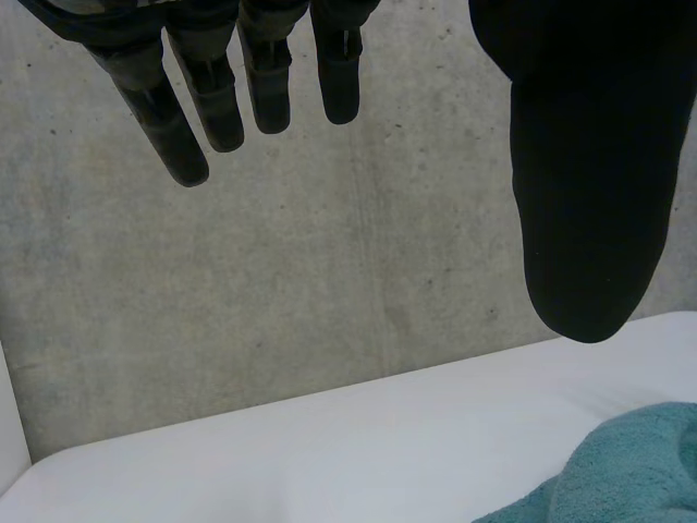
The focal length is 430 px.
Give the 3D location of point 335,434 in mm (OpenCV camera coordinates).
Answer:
(-18, 228, 576)

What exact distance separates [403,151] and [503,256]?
0.27 metres

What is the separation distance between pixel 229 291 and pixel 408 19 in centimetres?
53.4

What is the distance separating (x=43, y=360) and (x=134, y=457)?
0.21 m

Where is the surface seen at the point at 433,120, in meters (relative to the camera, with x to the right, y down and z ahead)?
(0.144, -0.247, 0.727)

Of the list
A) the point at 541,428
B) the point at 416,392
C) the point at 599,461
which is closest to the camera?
the point at 599,461

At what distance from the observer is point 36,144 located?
0.60 meters

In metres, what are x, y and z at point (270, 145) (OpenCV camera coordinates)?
(-0.124, -0.189, 0.673)

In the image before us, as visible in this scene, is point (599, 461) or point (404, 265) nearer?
point (599, 461)

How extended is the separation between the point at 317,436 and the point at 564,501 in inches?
13.80

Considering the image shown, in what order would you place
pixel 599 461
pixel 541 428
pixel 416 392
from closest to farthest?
pixel 599 461
pixel 541 428
pixel 416 392

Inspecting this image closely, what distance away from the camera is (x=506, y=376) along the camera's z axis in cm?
68.0

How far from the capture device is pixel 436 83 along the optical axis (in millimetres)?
722

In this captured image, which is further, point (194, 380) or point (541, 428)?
point (194, 380)

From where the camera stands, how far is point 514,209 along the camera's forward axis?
77.8 centimetres

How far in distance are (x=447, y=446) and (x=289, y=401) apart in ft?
0.95

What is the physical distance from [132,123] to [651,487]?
2.362 feet

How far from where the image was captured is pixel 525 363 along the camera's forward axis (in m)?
0.72

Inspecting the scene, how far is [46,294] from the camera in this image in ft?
2.05

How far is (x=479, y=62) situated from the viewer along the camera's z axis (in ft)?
2.41

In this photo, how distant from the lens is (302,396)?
717 millimetres

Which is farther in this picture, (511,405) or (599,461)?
(511,405)

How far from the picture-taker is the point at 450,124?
28.91 inches
